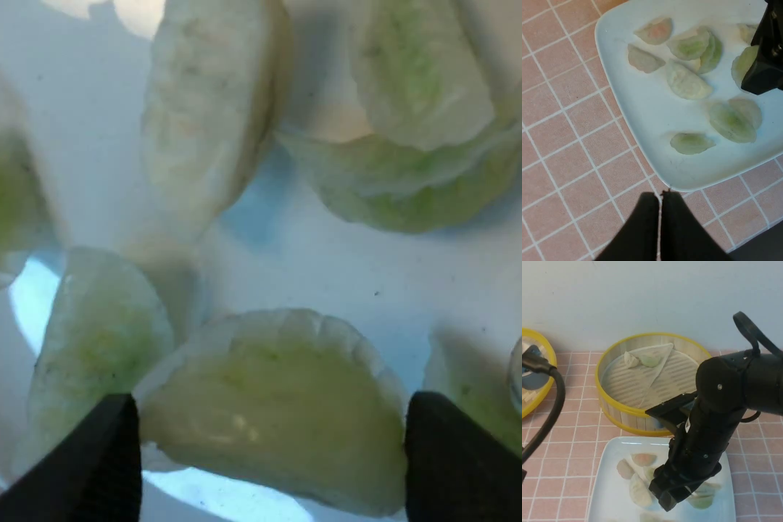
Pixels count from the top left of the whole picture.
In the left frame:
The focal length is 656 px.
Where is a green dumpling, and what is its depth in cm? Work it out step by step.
Pixel: (272, 405)
Opposite edges: (261, 485), (298, 309)
Span in pixels = √((298 − 261)² + (485 − 309)²) = 180 px
Actual span ≈ 3.3 cm
Distance from the camera = focal length × actual span / span in pixels = 656 × 3.3 / 180 = 12.0 cm
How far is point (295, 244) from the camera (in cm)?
16.7
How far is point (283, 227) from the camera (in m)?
0.166
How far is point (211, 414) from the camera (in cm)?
11.2
